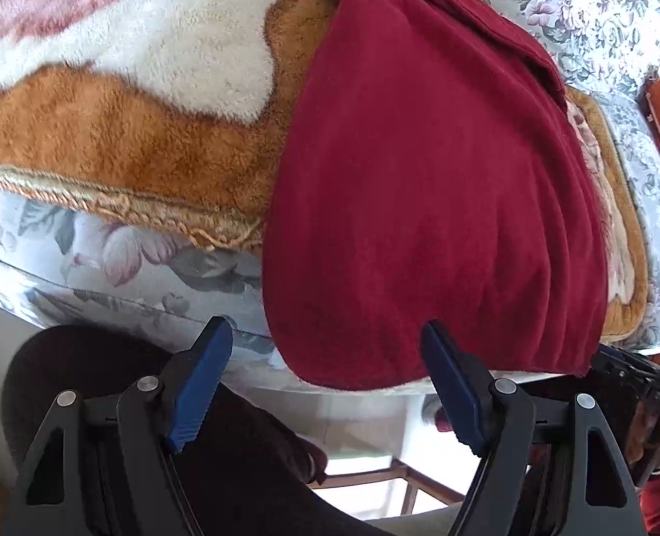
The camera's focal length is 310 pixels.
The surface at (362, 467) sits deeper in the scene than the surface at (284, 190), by 43.4 centimeters.
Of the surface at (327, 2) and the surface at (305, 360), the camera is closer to the surface at (305, 360).
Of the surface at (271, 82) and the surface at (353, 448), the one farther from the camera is the surface at (353, 448).
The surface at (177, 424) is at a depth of 6.3 centimeters.
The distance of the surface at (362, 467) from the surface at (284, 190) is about 63.1 centimeters.
